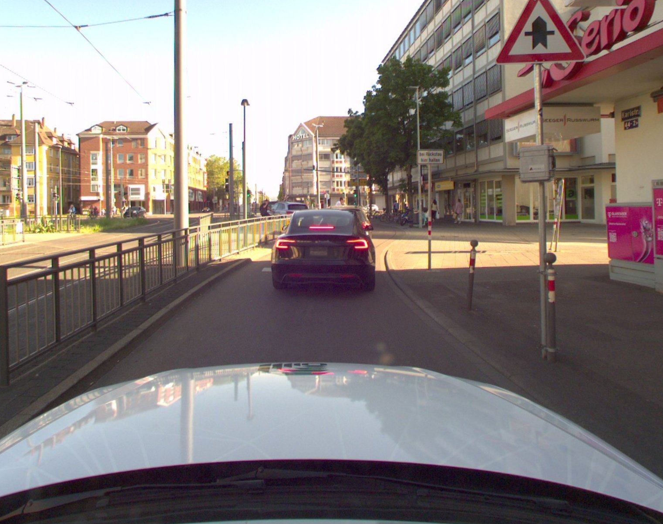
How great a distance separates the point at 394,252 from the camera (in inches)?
513

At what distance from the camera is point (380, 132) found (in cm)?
2773

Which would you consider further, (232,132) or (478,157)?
(478,157)

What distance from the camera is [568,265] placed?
10144 millimetres

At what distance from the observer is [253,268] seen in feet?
32.3

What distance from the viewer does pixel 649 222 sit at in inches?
291

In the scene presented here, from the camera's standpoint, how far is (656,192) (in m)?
7.00

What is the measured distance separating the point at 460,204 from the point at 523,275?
72.9 ft

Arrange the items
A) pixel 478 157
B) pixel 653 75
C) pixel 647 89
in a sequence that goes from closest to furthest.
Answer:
pixel 653 75
pixel 647 89
pixel 478 157

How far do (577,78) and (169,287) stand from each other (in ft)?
24.2

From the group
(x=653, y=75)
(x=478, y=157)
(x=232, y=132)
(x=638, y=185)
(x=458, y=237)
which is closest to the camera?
(x=653, y=75)

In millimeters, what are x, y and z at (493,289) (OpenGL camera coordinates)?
(2672, -405, -7610)

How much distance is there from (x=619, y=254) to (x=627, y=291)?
1.10 metres

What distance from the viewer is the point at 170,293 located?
21.5ft

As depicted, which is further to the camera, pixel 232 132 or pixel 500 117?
pixel 232 132

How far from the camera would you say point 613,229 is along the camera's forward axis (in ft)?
26.8

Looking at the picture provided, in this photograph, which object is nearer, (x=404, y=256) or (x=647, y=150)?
(x=647, y=150)

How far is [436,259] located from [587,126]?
14.7 feet

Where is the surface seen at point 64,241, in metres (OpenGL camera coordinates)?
(-11.48, 0.85, -17.02)

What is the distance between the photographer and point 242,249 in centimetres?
1238

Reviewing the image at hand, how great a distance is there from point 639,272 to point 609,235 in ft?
2.67

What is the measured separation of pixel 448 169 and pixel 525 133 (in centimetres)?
2699

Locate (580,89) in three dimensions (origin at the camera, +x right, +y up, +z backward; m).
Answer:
(4.26, 2.96, -7.47)
